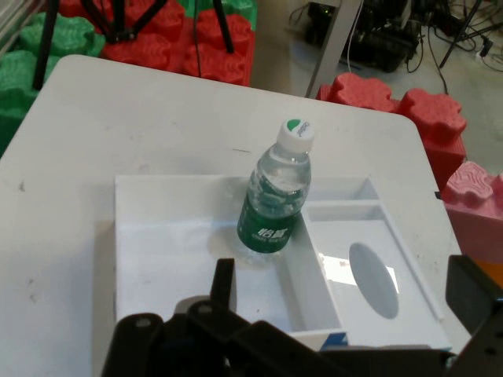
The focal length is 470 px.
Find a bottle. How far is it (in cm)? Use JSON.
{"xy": [275, 201], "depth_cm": 45.8}
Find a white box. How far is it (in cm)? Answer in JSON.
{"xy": [157, 243], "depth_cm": 54.1}
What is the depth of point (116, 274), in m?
0.42
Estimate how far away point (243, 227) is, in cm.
50.8
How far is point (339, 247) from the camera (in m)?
0.49
